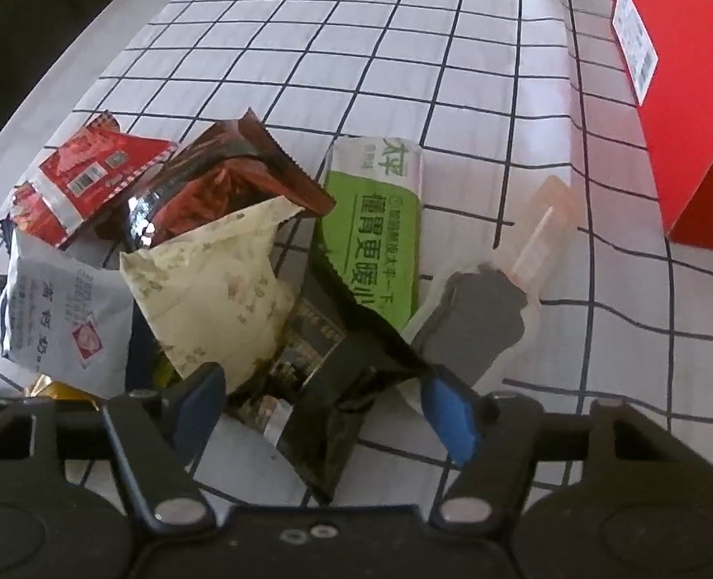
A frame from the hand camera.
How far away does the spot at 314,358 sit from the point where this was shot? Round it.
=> 0.15 m from the camera.
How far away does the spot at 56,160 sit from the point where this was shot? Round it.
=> 0.23 m from the camera.
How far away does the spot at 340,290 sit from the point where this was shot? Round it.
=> 0.15 m from the camera.
